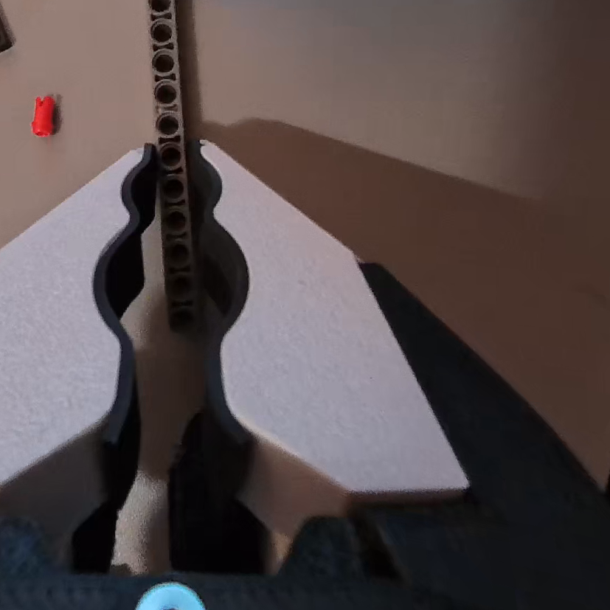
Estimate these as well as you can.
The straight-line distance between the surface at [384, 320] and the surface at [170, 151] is 7.9 centimetres.
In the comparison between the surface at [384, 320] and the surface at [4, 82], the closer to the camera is the surface at [384, 320].
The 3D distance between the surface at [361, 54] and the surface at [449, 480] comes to 11.0 centimetres.
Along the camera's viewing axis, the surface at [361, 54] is 14.7 centimetres out.
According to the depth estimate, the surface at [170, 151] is 14.1 centimetres from the camera.
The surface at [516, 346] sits 15.2 centimetres from the camera.
